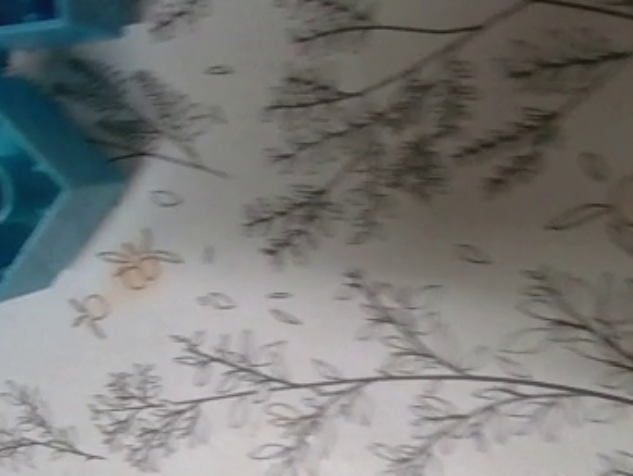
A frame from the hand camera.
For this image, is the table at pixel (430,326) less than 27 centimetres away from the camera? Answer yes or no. Yes.
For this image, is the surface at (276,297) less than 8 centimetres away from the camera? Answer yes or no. No.
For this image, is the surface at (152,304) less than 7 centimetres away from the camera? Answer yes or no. No.
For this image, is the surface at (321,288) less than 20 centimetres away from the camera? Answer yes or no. Yes.
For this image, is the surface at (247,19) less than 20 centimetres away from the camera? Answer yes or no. Yes.
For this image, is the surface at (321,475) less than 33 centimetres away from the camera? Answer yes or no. Yes.
